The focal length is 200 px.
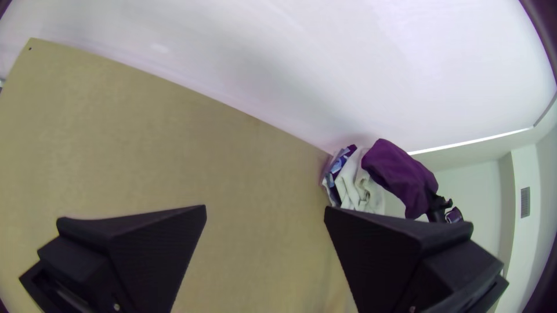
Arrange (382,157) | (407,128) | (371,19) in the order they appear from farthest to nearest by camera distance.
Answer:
1. (407,128)
2. (382,157)
3. (371,19)

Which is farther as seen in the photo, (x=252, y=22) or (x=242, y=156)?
(x=242, y=156)

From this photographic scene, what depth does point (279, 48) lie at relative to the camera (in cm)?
34.5

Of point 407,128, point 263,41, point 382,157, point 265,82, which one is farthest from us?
point 407,128

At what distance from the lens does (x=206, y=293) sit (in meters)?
0.32

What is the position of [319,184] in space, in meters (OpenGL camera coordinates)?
(0.183, -0.079, -0.649)

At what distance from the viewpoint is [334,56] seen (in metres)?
0.35

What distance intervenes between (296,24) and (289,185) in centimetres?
39.6

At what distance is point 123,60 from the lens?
0.30 m

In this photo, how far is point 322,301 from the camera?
0.58m

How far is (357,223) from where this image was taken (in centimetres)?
7.6

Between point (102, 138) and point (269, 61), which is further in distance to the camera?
point (269, 61)

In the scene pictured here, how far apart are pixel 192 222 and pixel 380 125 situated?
0.71m

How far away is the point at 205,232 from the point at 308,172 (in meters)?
0.38

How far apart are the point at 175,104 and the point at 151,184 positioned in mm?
159

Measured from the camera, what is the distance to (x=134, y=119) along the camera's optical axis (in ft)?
0.95

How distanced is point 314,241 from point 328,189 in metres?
0.18

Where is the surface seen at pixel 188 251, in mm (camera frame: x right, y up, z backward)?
(-35, -43, -82)

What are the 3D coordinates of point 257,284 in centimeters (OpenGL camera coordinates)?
(-1.6, -29.3, -40.9)

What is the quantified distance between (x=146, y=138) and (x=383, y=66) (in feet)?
1.64

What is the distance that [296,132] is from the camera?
0.62m

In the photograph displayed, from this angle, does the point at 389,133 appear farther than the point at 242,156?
Yes

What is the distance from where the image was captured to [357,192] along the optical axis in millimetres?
591
